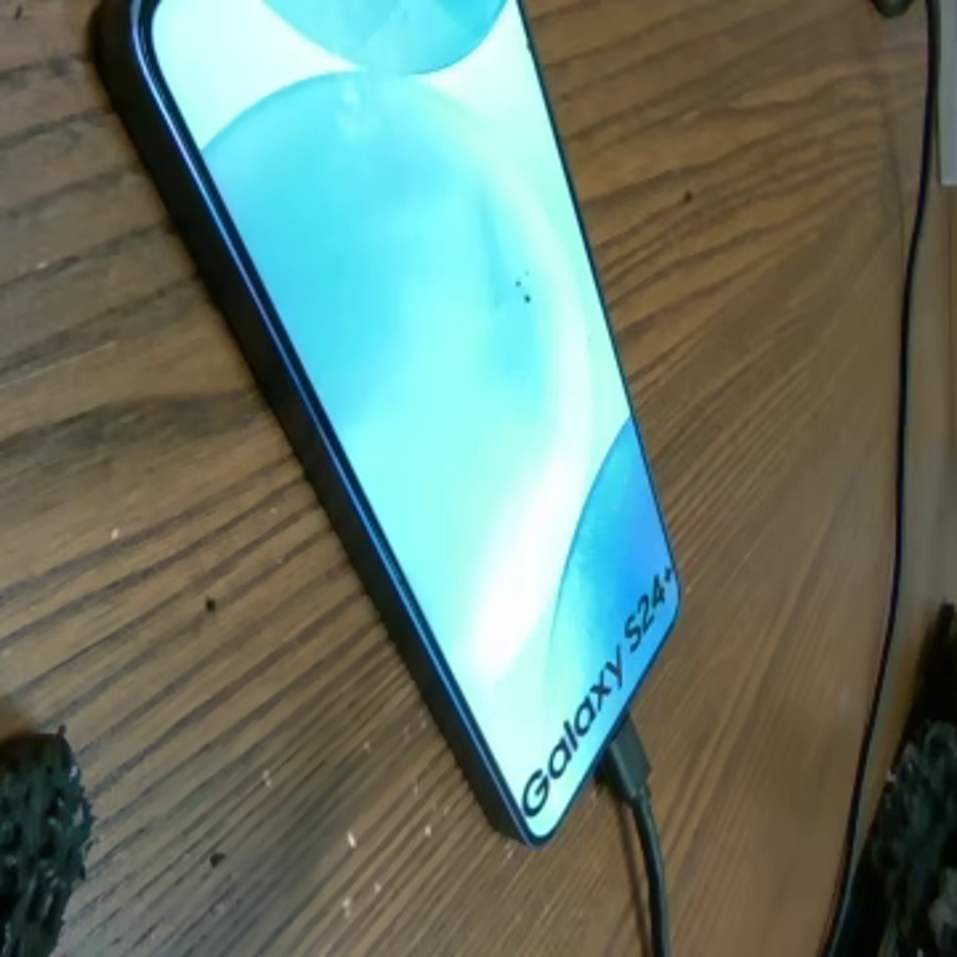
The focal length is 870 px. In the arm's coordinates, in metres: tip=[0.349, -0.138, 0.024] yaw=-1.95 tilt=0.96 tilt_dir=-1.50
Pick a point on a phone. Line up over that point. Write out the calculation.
Phone: pixel (338, 120)
Spot straight below the gripper: (259, 706)
Offset right in the image ≈ 0.007 m
Offset up in the image ≈ 0.079 m
Image right, in the arm's axes = (cos(yaw), sin(yaw)) = (cos(-1.95), sin(-1.95)) = (-0.370, -0.929)
Image up, in the arm's axes = (-sin(yaw), cos(yaw)) = (0.929, -0.370)
Move = offset right × image right + offset up × image up = 0.007 × (-0.370, -0.929) + 0.079 × (0.929, -0.370) = (0.071, -0.036) m
New position = tip + move = (0.349, -0.138) + (0.071, -0.036) = (0.420, -0.174) m
Distance to move = √(0.071² + (-0.036)²) = 0.080 m
Already lined up (within 0.02 m)? 0.080 ≥ 0.02, so no
